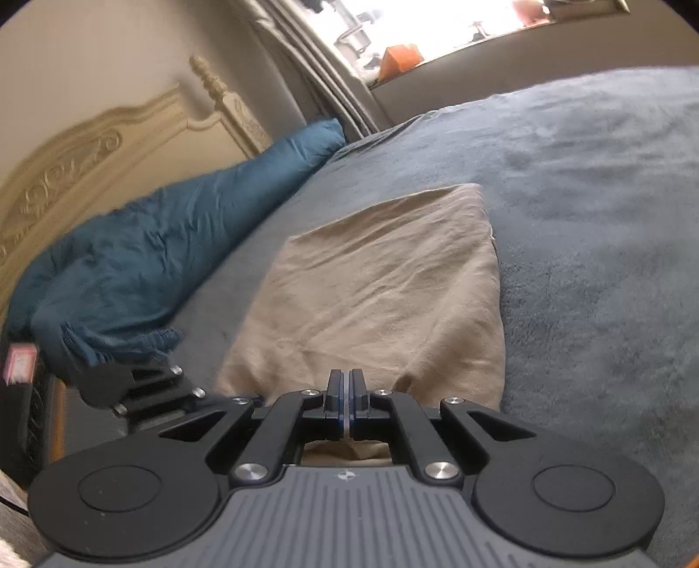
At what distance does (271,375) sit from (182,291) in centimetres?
55.2

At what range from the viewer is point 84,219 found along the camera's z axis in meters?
0.920

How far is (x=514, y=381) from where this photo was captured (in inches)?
6.78

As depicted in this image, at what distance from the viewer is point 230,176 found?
0.883 meters

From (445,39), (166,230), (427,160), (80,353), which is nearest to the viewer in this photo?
(80,353)

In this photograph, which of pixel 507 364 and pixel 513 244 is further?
pixel 513 244

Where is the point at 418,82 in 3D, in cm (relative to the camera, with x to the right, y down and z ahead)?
(33.8, -103.9, 128.1)

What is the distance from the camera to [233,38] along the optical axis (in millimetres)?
1227

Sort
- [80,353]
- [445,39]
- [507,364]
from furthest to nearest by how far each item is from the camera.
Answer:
1. [445,39]
2. [80,353]
3. [507,364]

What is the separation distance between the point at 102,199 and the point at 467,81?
1.589m

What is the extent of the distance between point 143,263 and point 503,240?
2.463 feet

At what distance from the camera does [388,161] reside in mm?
633

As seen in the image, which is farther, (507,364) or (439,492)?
(507,364)

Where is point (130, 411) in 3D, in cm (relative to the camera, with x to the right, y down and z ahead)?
(-15.7, 7.9, 19.2)

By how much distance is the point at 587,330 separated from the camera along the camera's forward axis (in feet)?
0.534

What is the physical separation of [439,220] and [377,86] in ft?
5.037

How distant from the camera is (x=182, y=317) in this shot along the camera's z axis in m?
0.640

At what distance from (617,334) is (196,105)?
1612mm

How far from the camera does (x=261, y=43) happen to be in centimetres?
123.7

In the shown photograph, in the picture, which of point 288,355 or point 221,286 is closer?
point 288,355

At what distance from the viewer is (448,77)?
1.179 m

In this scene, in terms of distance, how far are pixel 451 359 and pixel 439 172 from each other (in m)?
0.368

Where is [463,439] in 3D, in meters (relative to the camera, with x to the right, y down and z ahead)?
(0.029, 0.034, 0.073)
